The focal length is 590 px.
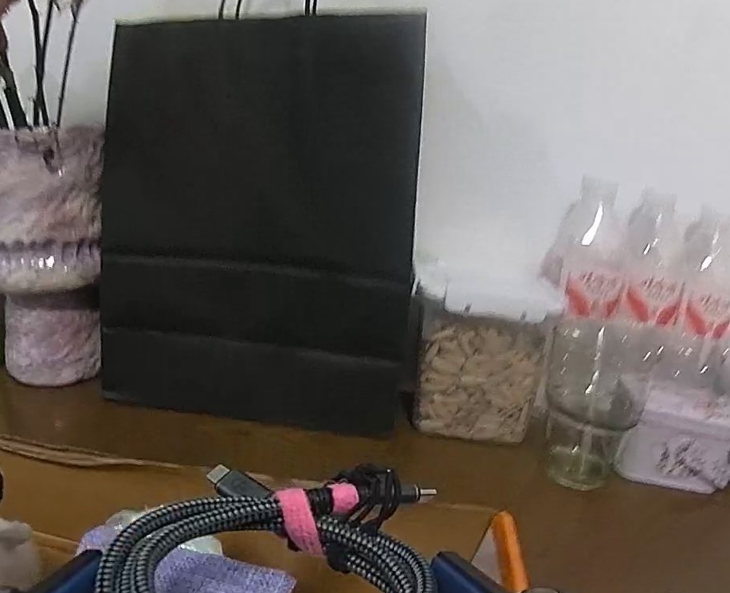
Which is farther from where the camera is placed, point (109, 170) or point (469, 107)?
point (469, 107)

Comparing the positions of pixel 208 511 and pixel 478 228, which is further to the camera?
pixel 478 228

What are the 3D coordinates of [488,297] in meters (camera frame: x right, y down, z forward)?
(0.093, -0.001, 0.445)

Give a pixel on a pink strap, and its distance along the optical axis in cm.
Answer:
[300,517], 15.3 cm

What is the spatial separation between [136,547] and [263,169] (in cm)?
36.0

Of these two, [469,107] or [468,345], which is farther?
[469,107]

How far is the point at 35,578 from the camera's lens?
9.24 inches

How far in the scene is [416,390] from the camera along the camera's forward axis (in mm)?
483

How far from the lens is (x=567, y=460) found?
1.439ft

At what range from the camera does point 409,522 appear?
0.26 metres

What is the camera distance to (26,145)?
0.44 metres

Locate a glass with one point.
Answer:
[586, 410]

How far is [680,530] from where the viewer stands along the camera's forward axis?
378 mm

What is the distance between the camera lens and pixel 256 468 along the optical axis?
1.346 feet

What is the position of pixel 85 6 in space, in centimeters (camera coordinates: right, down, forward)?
(-27.1, -32.1, 52.3)

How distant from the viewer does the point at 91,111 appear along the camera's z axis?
1.807 ft

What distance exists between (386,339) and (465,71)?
0.866 feet

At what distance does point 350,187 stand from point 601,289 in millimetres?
233

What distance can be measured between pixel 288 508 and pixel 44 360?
440 millimetres
